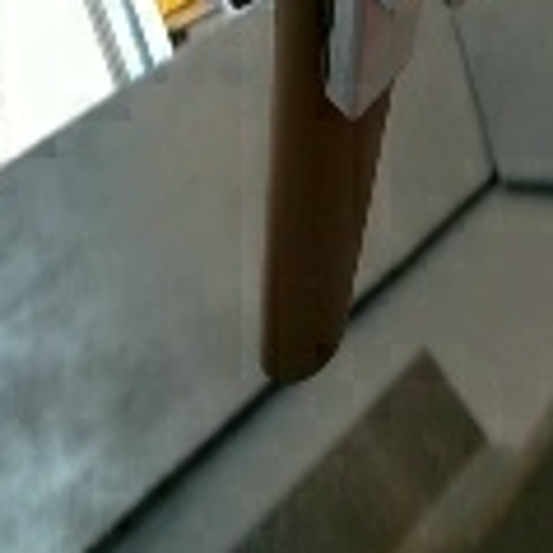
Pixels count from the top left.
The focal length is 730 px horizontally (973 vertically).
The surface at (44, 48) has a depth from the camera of 57.3 cm.
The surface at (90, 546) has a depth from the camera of 38.9 cm.
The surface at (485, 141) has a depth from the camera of 53.0 cm.
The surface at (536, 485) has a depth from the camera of 21.9 cm.
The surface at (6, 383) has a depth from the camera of 42.0 cm.
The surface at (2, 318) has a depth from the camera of 43.6 cm.
